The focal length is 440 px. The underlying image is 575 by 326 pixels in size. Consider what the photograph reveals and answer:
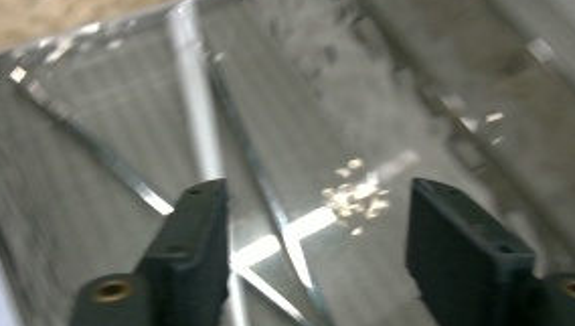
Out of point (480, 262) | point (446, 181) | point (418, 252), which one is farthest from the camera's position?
point (446, 181)

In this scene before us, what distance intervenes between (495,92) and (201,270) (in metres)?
0.182

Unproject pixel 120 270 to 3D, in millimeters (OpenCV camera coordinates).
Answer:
(-72, 46, 186)

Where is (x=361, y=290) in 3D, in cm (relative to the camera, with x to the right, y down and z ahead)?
(3.4, 5.8, 19.8)

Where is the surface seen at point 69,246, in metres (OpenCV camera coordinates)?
(-0.095, 0.036, 0.188)

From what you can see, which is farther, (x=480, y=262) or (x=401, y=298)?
(x=401, y=298)

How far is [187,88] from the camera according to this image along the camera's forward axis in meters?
0.236

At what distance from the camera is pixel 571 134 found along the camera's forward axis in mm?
181

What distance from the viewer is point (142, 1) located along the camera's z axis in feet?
0.829

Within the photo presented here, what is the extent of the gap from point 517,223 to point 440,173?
0.046 m

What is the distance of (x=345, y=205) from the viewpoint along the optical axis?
217 millimetres

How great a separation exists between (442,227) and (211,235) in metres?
0.045

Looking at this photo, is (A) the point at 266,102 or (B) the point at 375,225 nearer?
(B) the point at 375,225

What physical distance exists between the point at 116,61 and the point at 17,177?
8.3cm

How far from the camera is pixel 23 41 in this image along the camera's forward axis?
0.231 metres

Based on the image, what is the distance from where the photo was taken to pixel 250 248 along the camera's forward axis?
0.199m

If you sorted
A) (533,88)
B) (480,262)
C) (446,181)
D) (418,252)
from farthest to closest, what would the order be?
(446,181), (533,88), (418,252), (480,262)

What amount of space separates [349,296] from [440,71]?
0.124m

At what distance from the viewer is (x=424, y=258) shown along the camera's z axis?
95 mm

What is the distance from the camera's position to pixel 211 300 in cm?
7.9

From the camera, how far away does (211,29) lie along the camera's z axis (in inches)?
10.16

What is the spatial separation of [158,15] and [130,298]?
0.227 m

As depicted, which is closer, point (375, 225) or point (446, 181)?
point (375, 225)
